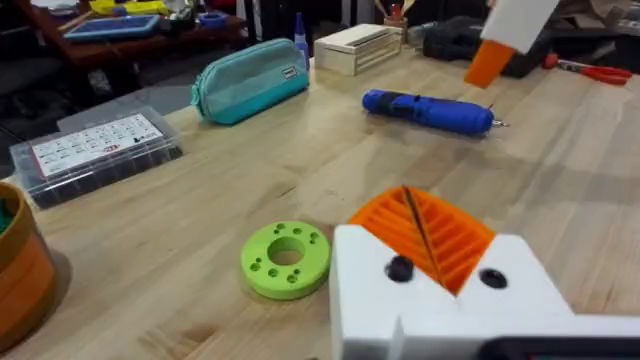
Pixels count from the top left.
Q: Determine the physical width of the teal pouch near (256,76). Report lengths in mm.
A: ~104 mm
